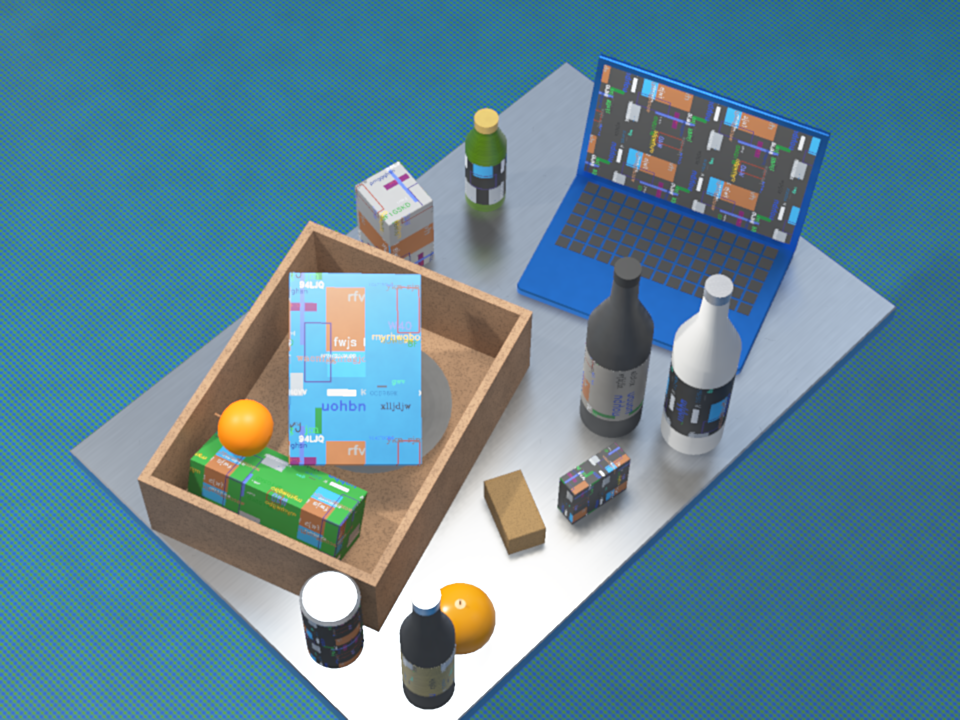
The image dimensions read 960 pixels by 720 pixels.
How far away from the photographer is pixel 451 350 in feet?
8.008

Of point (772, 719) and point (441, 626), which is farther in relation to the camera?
point (772, 719)

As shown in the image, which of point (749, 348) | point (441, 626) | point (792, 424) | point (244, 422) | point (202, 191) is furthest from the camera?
point (202, 191)

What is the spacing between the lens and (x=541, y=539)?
2.289 meters

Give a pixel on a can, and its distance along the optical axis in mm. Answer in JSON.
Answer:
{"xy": [332, 619], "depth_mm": 2114}

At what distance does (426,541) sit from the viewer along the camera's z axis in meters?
2.281

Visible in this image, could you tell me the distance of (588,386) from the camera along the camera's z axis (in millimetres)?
2313

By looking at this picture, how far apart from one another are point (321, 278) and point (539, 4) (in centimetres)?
172.1

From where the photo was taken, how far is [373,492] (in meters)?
2.333

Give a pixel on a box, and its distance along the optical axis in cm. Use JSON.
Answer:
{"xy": [514, 512], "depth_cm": 227.9}

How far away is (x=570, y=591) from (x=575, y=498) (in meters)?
0.108

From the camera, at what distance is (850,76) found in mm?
3775

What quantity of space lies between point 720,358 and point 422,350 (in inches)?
16.35

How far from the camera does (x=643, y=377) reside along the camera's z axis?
2.291 m

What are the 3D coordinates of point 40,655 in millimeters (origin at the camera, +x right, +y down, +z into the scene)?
(-695, 467, 3120)

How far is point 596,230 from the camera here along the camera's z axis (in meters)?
2.529

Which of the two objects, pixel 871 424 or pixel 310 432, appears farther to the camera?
pixel 871 424

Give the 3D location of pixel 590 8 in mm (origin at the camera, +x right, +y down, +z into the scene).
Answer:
(216, -688, 3864)

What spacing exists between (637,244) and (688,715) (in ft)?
2.963
